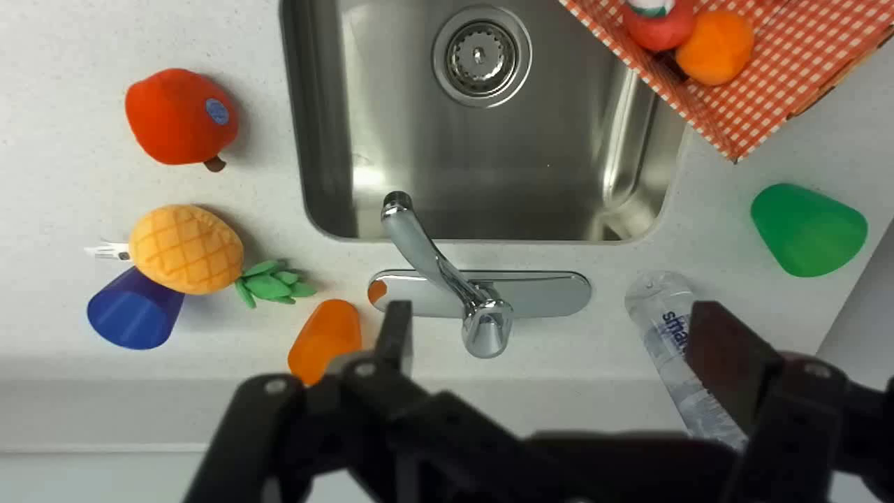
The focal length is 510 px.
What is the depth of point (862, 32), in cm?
36.3
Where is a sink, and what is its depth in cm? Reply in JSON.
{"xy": [545, 154], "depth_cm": 66.9}
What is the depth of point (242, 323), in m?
0.613
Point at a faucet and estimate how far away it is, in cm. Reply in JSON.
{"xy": [427, 251], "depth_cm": 40.6}
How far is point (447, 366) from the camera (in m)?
0.663
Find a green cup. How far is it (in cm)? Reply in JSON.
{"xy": [807, 230], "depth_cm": 47.6}
